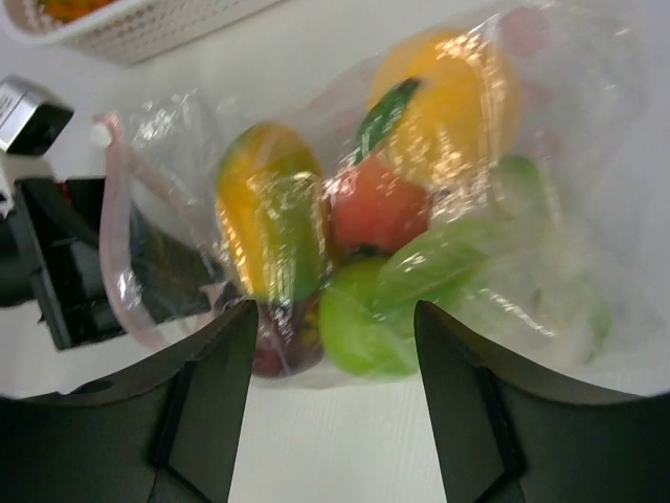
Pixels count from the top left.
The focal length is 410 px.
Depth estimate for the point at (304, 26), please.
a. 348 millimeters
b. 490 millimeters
a.
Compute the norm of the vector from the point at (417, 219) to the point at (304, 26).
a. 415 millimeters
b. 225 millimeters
b.
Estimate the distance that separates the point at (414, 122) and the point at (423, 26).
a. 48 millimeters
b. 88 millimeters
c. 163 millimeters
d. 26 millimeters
c.
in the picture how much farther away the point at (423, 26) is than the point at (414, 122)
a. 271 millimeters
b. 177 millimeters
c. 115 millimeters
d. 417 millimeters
c.
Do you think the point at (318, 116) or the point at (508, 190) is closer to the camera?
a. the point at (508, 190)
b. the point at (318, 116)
a.
